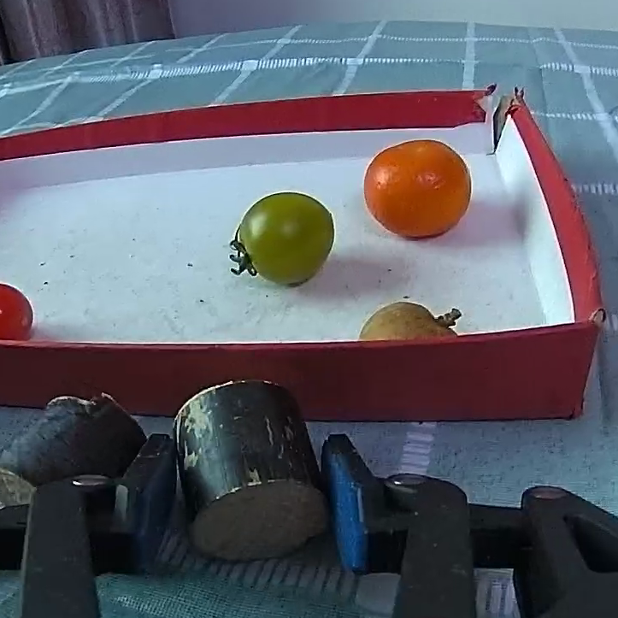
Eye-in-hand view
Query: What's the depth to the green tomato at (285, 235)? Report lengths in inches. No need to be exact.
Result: 9 in
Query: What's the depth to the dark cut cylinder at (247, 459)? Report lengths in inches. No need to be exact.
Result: 5 in
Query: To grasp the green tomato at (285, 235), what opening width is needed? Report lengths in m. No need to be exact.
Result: 0.03 m
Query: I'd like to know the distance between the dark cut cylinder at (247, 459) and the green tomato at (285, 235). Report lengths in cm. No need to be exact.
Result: 12 cm
